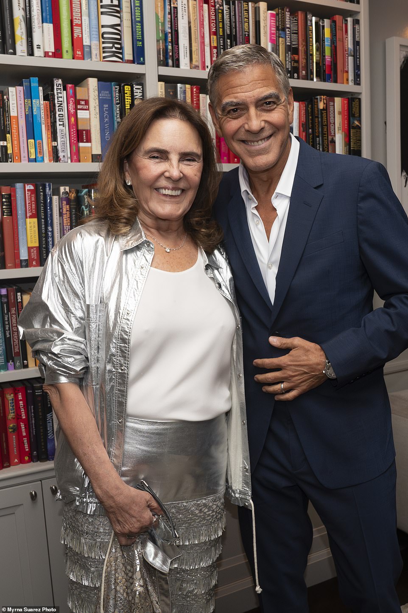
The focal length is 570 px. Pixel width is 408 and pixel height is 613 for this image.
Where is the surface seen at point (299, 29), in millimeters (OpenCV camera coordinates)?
(389, -1130, 2330)

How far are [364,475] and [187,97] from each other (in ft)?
4.76

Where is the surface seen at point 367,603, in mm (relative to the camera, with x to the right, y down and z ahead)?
(444, 805, 1546)

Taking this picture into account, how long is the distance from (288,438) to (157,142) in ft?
2.74

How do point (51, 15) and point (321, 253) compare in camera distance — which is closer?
point (321, 253)

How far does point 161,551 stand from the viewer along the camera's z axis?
136 centimetres

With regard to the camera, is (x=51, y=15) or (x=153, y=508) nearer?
(x=153, y=508)

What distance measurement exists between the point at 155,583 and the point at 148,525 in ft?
0.49

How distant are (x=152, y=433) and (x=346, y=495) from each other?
0.55 meters

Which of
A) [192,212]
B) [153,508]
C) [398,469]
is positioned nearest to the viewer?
[153,508]

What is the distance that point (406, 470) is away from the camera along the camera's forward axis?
2.44m

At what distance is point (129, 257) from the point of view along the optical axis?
1.40m

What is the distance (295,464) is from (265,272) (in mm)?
515

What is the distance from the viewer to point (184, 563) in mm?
1422

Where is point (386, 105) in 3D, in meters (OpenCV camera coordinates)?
(0.89, -0.98, 2.79)

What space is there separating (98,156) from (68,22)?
43 centimetres

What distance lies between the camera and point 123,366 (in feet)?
4.40

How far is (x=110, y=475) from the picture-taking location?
131cm

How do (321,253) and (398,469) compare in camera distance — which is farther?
(398,469)

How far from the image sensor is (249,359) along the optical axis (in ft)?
5.17

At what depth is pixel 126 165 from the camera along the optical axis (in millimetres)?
1483

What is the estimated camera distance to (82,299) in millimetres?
1349

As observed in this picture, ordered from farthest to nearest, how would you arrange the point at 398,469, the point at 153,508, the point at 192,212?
1. the point at 398,469
2. the point at 192,212
3. the point at 153,508
